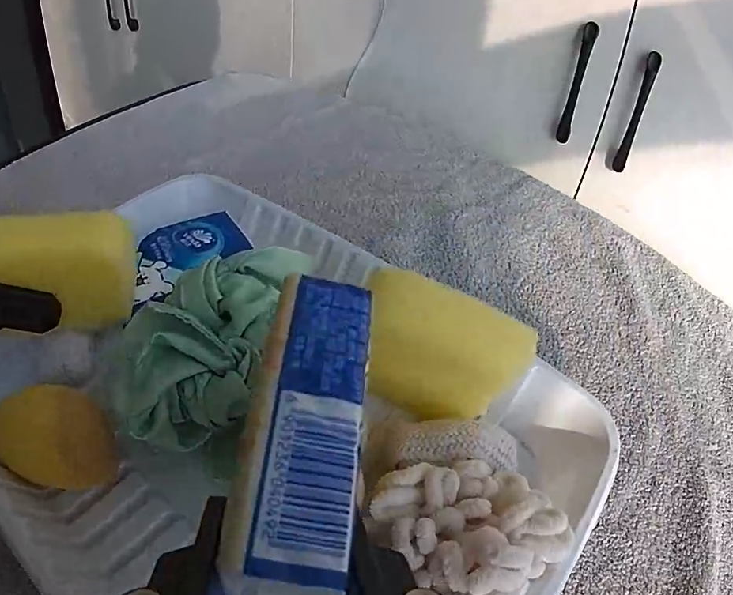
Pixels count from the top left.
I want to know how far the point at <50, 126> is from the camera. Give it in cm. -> Roughly 104.2 centimetres
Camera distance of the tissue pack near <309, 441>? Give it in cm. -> Roughly 9.2 centimetres
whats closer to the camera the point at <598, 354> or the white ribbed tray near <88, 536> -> The white ribbed tray near <88, 536>
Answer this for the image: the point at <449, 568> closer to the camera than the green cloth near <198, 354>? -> Yep
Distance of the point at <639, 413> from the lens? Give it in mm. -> Roughly 230 millimetres
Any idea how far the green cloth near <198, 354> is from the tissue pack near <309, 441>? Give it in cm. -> Roughly 9.1 centimetres
